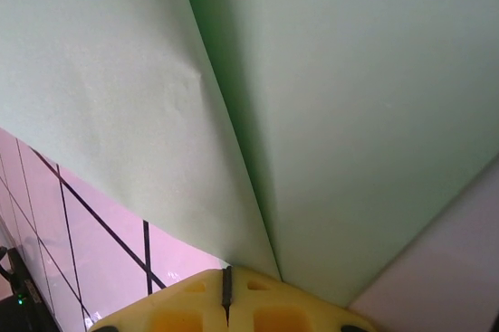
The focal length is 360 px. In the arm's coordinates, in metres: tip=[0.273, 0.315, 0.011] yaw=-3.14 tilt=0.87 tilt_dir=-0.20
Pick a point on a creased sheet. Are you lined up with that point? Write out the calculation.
Creased sheet: pixel (339, 99)
Where the gripper would land if it went straight down: (239, 282)
Error right in the image: about 0.026 m
Error up in the image: about 0.051 m
Image right, in the arm's axes = (cos(yaw), sin(yaw)) = (cos(-3.14), sin(-3.14)) = (-1.000, -0.002)
Image up, in the arm's axes = (-sin(yaw), cos(yaw)) = (0.002, -1.000)
Move = error right * image right + error up * image up = 0.026 * (-1.000, -0.002) + 0.051 * (0.002, -1.000) = (-0.026, -0.051) m
Goal = tip + move = (0.273, 0.315) + (-0.026, -0.051) = (0.247, 0.264) m
Distance to move = sqrt((-0.026)^2 + (-0.051)^2) = 0.057 m
Lined up (within 0.02 m)? 0.057 >= 0.02, so no
